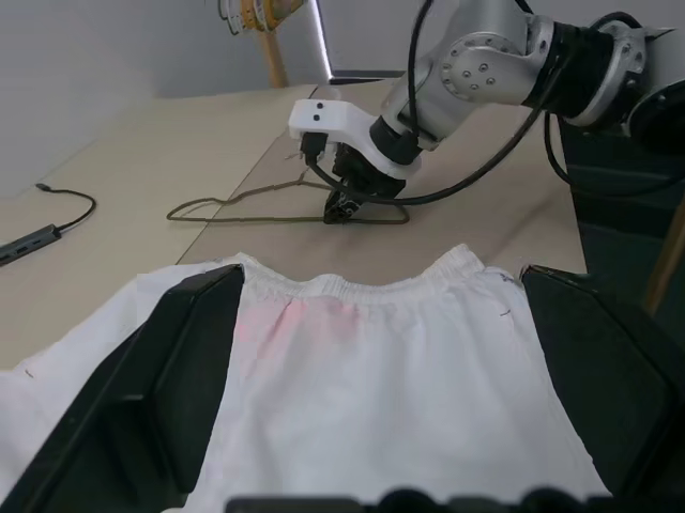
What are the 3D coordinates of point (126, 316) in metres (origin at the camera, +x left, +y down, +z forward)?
(0.190, 0.051, 0.371)

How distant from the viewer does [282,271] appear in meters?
0.393

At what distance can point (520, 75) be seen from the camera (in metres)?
0.281

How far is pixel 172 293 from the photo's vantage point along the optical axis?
78mm

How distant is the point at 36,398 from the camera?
32.8 cm

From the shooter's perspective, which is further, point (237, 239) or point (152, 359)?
point (237, 239)

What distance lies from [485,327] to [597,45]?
0.202 m

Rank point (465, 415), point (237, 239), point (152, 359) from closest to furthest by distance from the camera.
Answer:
point (152, 359), point (465, 415), point (237, 239)

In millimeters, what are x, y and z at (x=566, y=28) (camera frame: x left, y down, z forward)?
(-150, -155, 276)

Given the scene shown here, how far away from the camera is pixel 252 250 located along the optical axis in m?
0.428

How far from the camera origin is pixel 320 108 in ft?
1.170

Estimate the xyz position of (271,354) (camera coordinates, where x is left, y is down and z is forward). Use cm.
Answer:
(5.2, 7.0, 30.9)

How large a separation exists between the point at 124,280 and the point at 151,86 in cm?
61.0

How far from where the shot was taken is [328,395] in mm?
277

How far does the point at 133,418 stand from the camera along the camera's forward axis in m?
0.061

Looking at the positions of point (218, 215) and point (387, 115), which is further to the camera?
point (218, 215)

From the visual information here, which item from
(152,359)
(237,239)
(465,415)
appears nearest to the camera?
(152,359)

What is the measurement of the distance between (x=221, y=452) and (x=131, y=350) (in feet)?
0.720

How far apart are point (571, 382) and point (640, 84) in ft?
0.915

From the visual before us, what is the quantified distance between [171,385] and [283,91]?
0.823m

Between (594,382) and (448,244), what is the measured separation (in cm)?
30.8

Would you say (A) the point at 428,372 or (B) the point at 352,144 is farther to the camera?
(B) the point at 352,144

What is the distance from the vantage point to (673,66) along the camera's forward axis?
261 mm
